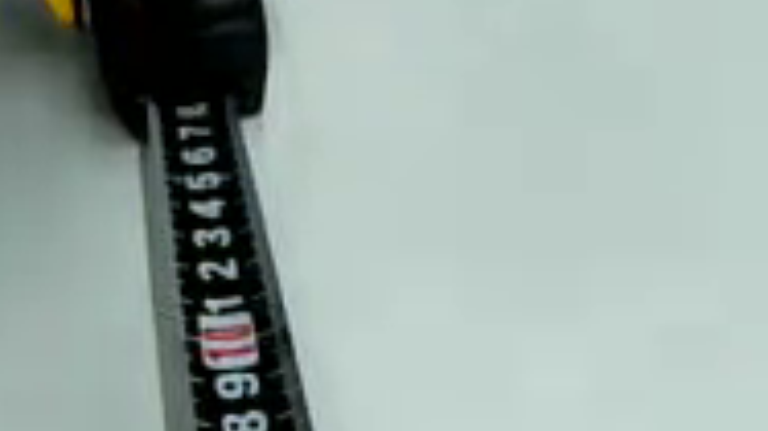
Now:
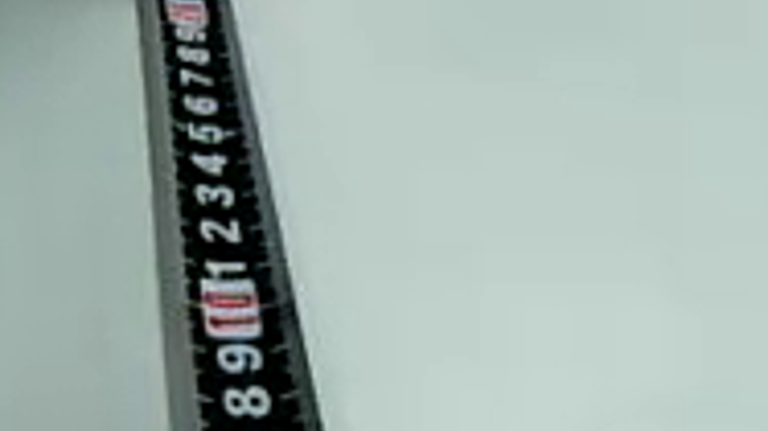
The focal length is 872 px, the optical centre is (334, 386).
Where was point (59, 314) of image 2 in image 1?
out of view
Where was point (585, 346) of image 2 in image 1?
out of view
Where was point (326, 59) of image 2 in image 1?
[360, 259]
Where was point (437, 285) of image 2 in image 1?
out of view
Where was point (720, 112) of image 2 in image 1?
out of view
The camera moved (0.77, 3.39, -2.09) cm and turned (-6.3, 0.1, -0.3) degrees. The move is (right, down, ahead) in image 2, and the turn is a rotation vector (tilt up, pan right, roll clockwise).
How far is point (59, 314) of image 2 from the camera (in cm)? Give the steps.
Match in image 1: out of view, so can't triangulate
Estimated depth ~ 17.8 cm
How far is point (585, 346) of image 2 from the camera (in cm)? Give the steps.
Match in image 1: out of view, so can't triangulate
Estimated depth ~ 16.8 cm
